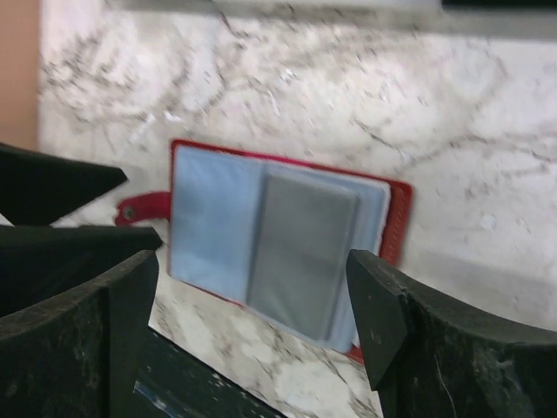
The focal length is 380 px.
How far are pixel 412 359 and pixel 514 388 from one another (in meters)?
0.034

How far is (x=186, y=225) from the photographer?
0.254 metres

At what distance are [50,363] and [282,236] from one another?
15.3cm

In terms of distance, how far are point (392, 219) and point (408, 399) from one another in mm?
119

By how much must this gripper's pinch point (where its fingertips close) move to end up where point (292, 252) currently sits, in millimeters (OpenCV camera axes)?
(18, 6, 67)

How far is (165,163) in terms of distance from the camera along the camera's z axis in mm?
280

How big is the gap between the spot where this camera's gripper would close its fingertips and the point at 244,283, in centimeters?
9.5

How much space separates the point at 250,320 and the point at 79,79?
0.828 ft

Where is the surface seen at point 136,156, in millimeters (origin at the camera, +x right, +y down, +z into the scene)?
(-113, -42, 296)

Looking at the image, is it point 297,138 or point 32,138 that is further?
point 32,138

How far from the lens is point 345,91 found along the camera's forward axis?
202mm

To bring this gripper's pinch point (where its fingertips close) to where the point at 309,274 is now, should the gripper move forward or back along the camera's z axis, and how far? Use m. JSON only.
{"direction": "forward", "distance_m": 0.064}

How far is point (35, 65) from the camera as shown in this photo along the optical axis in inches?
13.81

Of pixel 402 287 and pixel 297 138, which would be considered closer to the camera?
pixel 402 287

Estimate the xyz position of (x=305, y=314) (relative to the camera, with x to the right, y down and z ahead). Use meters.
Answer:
(0.015, 0.061, 0.218)

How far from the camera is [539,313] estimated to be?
16.9 cm

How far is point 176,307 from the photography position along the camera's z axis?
29.7 cm

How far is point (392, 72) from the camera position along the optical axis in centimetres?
18.8

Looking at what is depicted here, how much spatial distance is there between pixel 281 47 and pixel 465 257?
15.0cm

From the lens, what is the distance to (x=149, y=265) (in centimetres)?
13.4

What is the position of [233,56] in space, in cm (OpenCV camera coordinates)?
(-2.8, -9.6, 23.6)

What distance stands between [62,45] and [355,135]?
0.287 m

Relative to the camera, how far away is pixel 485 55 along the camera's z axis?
167 millimetres

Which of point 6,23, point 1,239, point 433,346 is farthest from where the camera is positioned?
point 6,23

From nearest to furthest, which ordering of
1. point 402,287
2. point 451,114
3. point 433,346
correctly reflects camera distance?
point 433,346 → point 402,287 → point 451,114

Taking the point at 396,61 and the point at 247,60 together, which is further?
the point at 247,60

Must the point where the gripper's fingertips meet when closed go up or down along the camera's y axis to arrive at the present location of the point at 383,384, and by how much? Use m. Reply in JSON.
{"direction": "down", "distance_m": 0.031}
